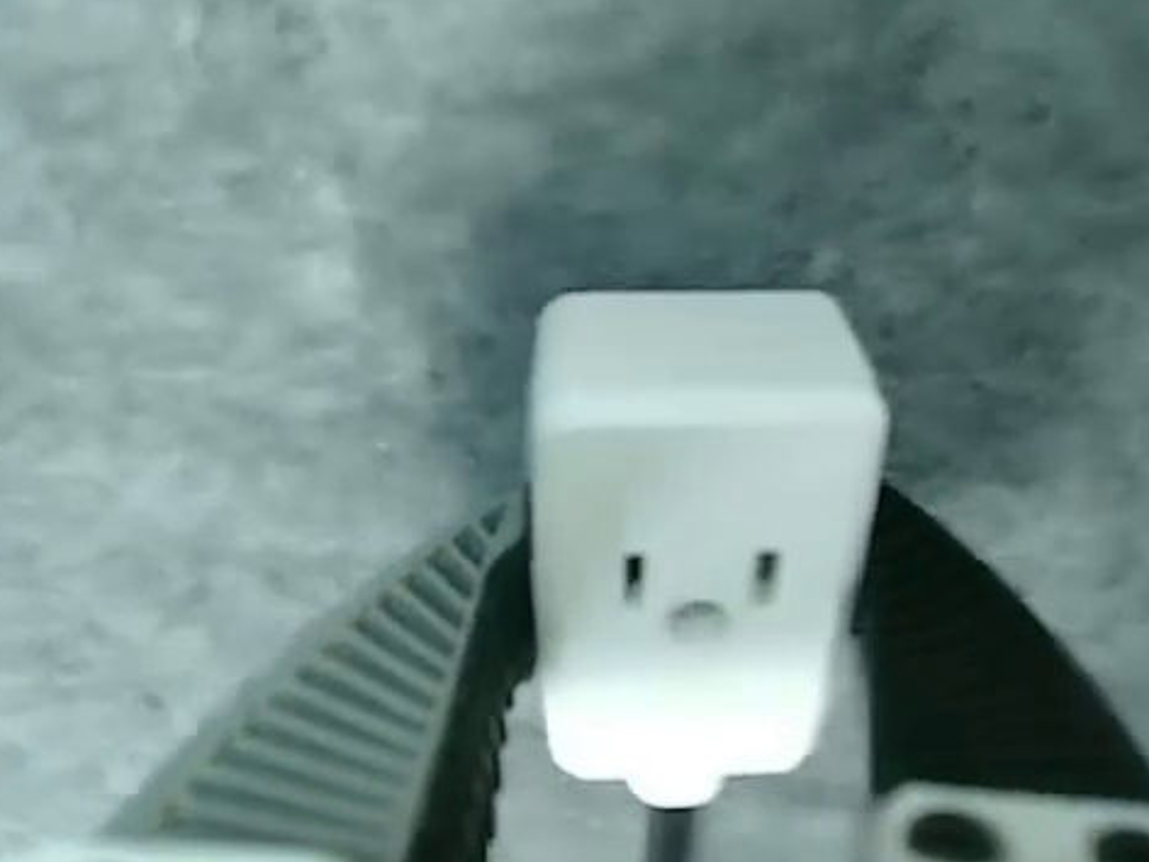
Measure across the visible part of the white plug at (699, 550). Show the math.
True span ~ 2.9 cm
Endpoints: (534, 550), (862, 550)
Span in the image = 862 - 534 = 328 px
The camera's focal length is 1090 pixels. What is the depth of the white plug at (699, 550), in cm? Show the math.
Depth = focal length * true span / span in the image = 1090 * 2.9 / 328 = 9.6 cm
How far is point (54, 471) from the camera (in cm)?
11.0
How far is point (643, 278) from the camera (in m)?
0.105
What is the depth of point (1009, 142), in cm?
9.8
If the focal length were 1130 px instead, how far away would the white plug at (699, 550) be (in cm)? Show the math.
Depth = focal length * true span / span in the image = 1130 * 2.9 / 328 = 10.0 cm
